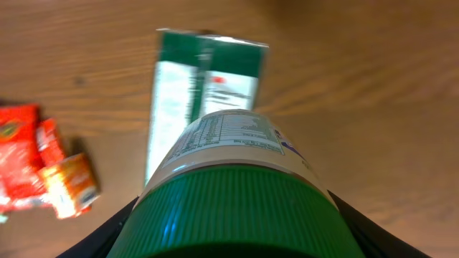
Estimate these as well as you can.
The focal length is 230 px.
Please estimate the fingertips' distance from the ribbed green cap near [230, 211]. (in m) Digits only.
0.043
